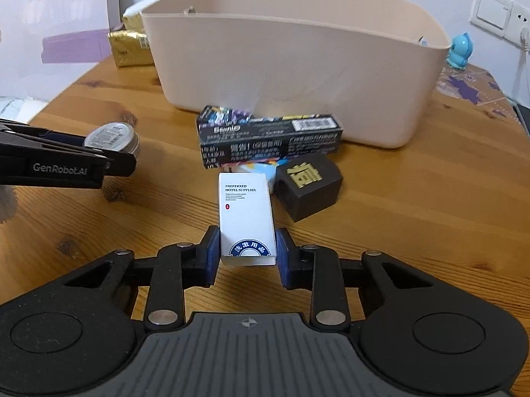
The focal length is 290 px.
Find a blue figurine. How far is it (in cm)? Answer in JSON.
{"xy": [462, 50], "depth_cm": 38.1}
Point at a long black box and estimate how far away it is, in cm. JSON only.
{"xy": [270, 140], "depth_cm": 21.2}
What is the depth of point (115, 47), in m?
0.387
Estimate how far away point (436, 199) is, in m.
0.218
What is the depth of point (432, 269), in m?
0.174
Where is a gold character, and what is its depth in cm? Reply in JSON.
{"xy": [305, 175], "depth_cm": 20.1}
